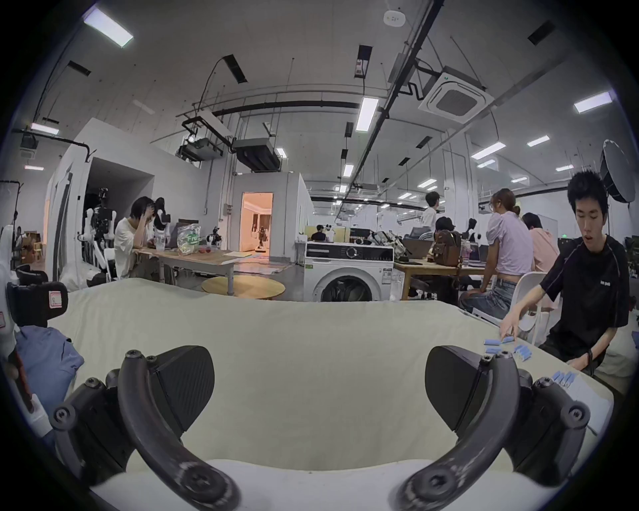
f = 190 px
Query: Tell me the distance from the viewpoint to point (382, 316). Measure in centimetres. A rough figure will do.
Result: 73cm.
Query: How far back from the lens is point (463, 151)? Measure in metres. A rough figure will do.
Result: 4.77m.
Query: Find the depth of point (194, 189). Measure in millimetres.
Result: 4893mm.
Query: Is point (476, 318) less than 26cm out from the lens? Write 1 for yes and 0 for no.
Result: 0
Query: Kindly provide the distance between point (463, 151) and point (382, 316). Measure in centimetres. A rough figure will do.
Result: 746cm.
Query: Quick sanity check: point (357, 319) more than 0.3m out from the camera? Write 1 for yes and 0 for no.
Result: 1
